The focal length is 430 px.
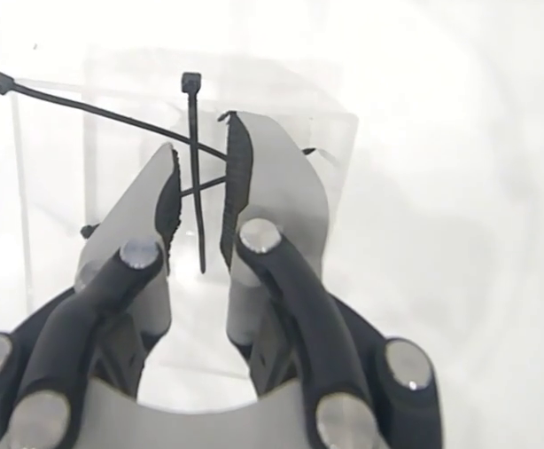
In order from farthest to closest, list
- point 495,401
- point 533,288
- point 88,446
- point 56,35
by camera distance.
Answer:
point 495,401 > point 533,288 > point 56,35 > point 88,446

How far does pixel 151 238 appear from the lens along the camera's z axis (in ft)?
0.24

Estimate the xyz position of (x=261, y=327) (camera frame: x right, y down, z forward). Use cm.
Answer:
(-0.2, 1.8, 8.0)

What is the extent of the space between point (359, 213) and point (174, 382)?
0.12m

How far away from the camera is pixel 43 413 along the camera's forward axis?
0.216 feet

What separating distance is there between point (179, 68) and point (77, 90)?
40 mm

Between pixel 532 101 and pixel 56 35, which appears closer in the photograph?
pixel 56 35

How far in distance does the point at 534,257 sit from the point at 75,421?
16.6 centimetres

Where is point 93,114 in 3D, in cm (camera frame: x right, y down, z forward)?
(-6.6, -4.1, 13.6)

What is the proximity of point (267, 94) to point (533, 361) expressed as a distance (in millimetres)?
156

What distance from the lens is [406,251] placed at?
16.8cm

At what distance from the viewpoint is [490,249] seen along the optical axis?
0.555 feet

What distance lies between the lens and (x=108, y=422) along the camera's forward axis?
2.81 inches

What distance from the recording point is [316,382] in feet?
0.25

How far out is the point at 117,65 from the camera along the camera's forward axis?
12.8cm

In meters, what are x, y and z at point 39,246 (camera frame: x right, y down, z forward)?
(-0.101, 0.009, 0.163)

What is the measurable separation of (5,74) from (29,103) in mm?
13

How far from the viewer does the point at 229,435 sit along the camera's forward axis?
0.07 m

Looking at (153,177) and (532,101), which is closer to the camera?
(153,177)

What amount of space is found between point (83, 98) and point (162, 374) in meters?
0.13

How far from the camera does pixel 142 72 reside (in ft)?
0.43

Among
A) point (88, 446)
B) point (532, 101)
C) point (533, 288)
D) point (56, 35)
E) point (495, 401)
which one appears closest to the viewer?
point (88, 446)

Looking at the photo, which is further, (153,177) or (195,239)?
(195,239)
